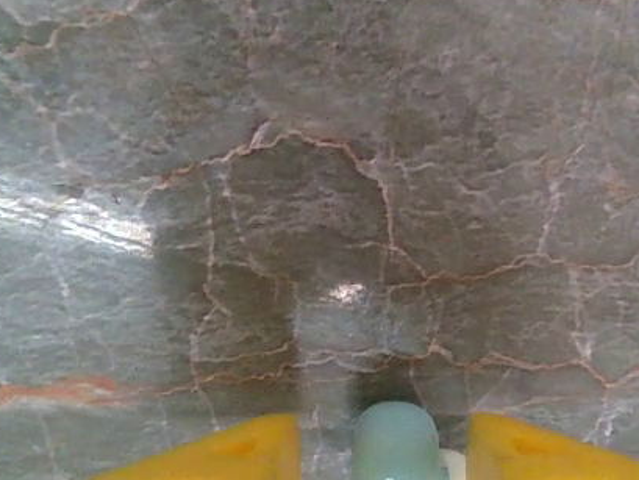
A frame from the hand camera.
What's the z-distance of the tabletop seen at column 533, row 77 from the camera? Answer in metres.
0.078 m
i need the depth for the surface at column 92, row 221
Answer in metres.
0.087 m
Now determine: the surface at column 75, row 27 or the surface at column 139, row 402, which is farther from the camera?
the surface at column 139, row 402
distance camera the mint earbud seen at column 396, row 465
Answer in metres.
0.094 m
